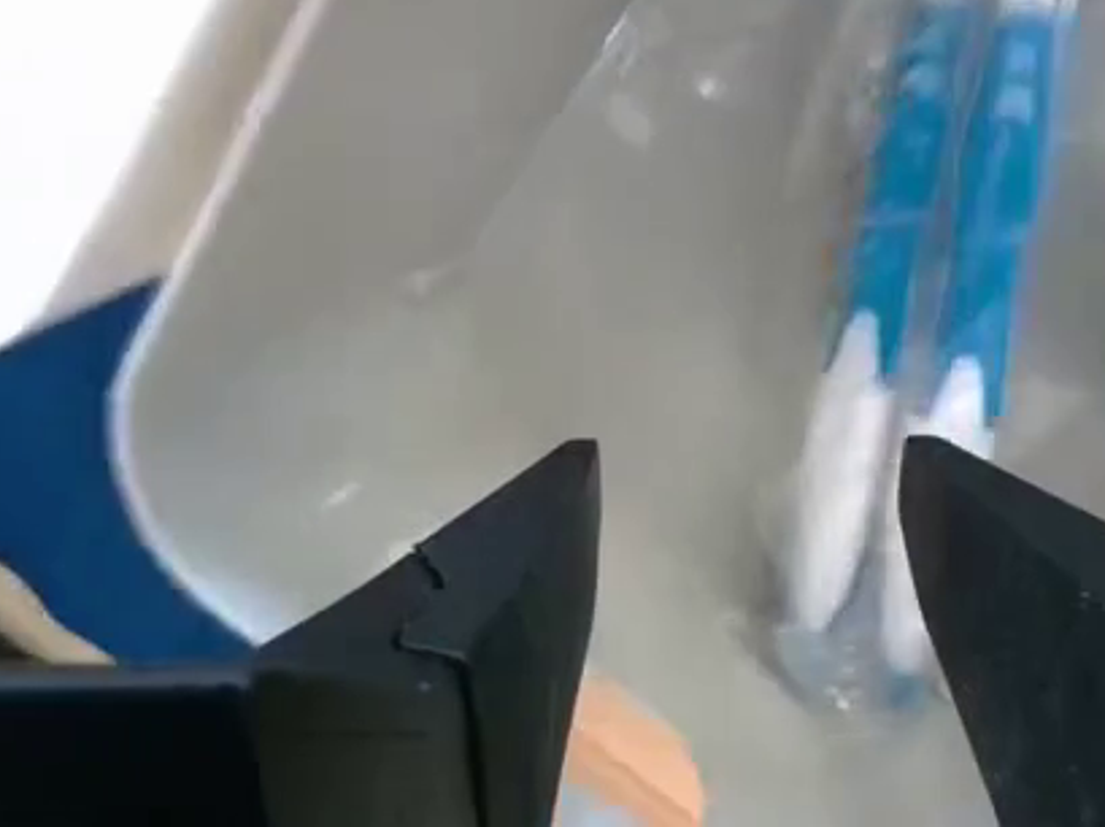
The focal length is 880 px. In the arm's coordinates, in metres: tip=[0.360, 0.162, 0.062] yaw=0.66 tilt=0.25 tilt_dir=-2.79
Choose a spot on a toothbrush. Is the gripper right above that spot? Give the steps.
Toothbrush: at (1006, 136)
Spot straight below the gripper: (811, 366)
Gap right in the image ≈ 0.028 m
Gap up in the image ≈ 0.041 m
Image right, in the arm's axes = (cos(yaw), sin(yaw)) = (cos(0.66), sin(0.66)) = (0.790, 0.613)
Image up, in the arm's axes = (-sin(yaw), cos(yaw)) = (-0.613, 0.790)
Move = gap right × image right + gap up × image up = 0.028 × (0.790, 0.613) + 0.041 × (-0.613, 0.790) = (-0.003, 0.050) m
Goal = tip + move = (0.360, 0.162) + (-0.003, 0.050) = (0.357, 0.212) m
Length of the move = √((-0.003)² + 0.050²) = 0.050 m
Lined up (within 0.02 m)? 0.050 ≥ 0.02, so no
